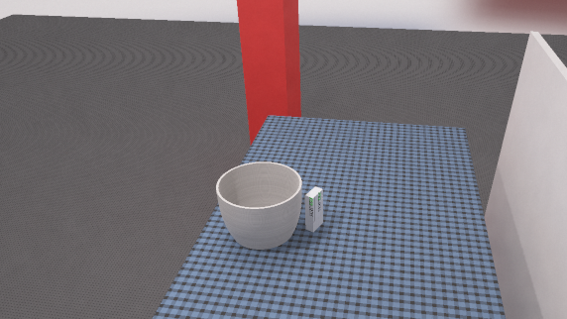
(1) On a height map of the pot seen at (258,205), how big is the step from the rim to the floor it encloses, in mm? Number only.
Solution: 121
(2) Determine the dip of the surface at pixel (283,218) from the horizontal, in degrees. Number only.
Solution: 86
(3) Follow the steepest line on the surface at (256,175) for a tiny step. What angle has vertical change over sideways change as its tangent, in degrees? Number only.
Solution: 88
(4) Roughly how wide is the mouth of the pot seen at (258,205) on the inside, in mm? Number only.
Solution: 171
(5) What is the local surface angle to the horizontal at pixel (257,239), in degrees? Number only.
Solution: 76
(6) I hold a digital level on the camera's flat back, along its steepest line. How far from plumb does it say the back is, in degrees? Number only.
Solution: 30
